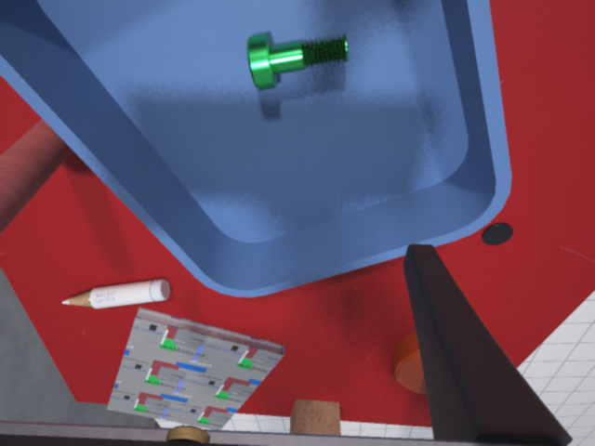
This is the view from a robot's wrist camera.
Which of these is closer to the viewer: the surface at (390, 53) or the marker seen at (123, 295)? the surface at (390, 53)
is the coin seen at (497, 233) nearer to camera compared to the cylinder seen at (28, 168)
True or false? False
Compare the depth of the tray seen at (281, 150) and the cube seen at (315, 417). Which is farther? That would be the cube.
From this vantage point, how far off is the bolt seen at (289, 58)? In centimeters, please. Roughly 16.5 cm from the viewpoint.
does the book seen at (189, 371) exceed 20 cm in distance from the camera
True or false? True
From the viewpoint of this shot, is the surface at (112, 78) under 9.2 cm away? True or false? False
